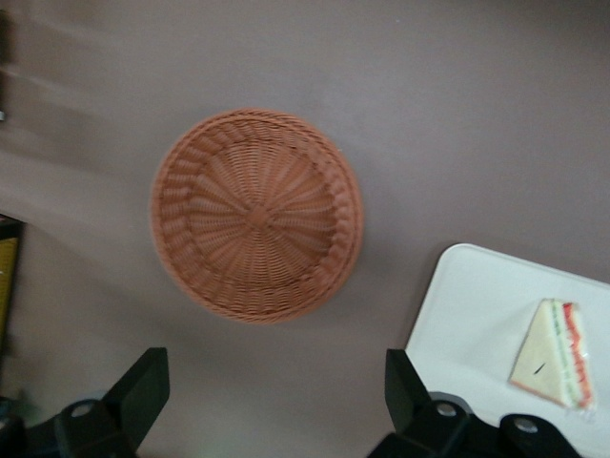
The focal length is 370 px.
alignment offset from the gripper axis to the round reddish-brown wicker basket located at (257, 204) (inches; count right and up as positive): [-2.3, 1.3]
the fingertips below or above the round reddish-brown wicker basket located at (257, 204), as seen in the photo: below
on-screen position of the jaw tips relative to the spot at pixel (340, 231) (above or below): below
